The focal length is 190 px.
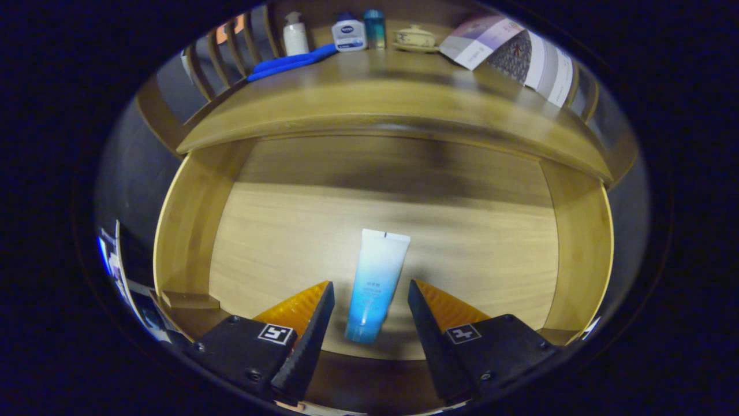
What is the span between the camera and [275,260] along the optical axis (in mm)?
179

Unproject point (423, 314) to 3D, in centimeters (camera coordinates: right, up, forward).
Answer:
(3.2, -7.6, 10.0)

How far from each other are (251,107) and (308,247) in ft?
0.608

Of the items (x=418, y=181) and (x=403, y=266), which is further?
(x=418, y=181)

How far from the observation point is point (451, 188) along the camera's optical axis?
206 mm

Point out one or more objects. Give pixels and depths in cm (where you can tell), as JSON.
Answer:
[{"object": "open drawer", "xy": [190, 231]}, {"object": "countertop", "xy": [369, 86], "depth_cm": 11.6}]

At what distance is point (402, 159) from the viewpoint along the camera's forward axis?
0.227 metres

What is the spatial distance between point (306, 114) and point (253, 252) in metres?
0.183

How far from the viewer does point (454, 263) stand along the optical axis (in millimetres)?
169

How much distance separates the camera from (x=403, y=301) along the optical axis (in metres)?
0.158

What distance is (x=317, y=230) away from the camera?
0.193 meters

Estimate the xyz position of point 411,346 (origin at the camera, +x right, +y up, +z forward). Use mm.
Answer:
(37, -156, 133)

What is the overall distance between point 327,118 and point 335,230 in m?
0.129

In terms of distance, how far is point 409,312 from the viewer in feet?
0.500

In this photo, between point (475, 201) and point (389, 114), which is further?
point (475, 201)

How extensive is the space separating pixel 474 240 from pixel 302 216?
19.3 centimetres

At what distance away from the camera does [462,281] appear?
16.0cm

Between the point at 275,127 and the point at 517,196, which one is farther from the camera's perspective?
the point at 517,196
